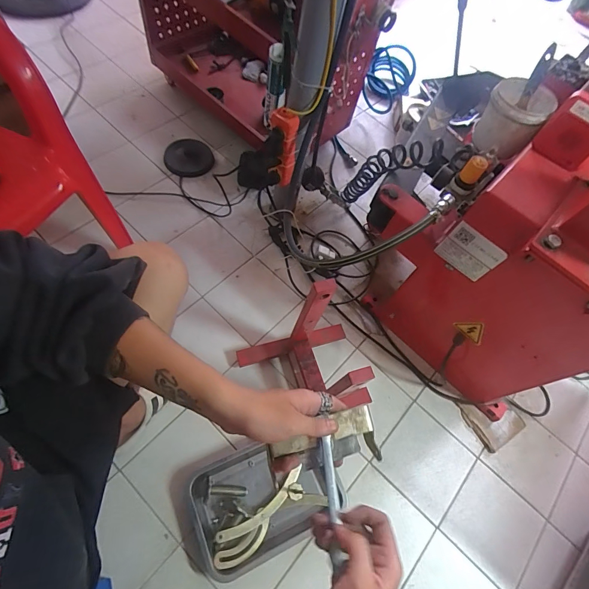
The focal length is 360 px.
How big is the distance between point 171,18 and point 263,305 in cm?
121.1

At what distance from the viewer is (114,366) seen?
1.212 ft

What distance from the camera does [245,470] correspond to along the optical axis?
2.751ft

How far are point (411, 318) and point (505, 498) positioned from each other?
503mm

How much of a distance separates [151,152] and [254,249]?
22.34 inches

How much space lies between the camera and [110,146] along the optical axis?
137.6cm

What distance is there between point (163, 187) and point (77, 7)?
1368 mm

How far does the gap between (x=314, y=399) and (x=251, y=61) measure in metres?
1.653

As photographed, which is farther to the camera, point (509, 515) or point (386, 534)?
point (509, 515)

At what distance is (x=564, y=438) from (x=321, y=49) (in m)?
1.198

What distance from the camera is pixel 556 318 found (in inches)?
26.12

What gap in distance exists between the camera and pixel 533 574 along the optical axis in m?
0.834

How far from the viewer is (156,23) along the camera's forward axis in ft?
4.720

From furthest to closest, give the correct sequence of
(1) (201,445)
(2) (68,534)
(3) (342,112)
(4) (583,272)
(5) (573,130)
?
(3) (342,112)
(1) (201,445)
(5) (573,130)
(4) (583,272)
(2) (68,534)

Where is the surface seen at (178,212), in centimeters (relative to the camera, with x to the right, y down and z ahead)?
(-38.0, -26.8, 117.2)

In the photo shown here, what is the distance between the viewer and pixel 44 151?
2.150ft

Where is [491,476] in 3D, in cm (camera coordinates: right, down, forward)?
(50.5, 46.7, 91.5)

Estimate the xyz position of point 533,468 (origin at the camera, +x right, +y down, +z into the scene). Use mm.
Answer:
(628, 459, 941)

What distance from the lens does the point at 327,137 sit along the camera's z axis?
1.394 m

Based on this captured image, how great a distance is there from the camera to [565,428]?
3.381 ft

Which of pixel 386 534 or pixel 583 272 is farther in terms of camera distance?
pixel 583 272

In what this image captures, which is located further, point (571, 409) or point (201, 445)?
point (571, 409)

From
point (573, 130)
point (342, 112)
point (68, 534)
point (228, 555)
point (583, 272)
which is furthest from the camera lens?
point (342, 112)
